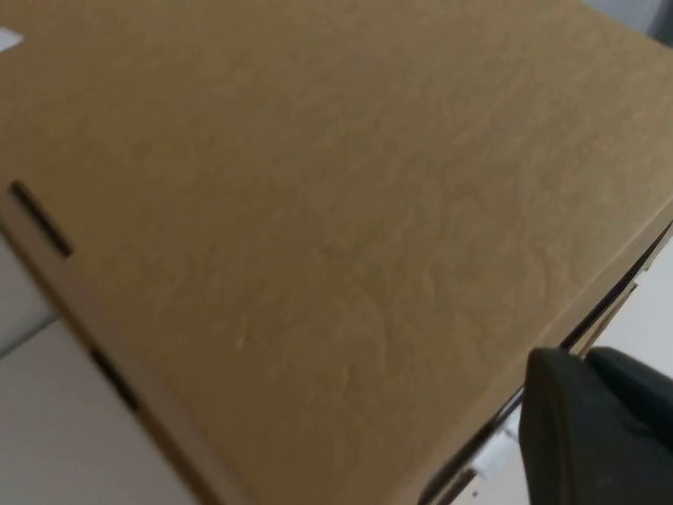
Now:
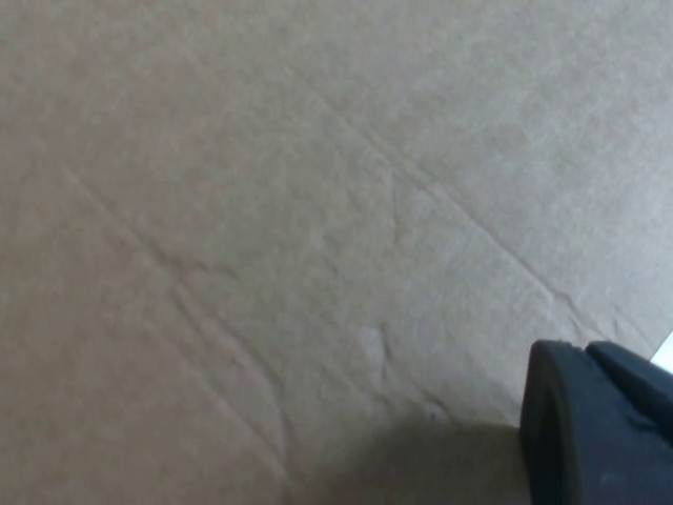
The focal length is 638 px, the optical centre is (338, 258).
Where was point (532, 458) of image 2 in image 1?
on the gripper
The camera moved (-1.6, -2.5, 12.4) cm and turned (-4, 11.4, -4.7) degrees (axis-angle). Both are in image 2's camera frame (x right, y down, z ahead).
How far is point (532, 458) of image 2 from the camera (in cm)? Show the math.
Match in image 1: it moves with the camera, so can't triangulate
Estimated depth ≈ 8.4 cm
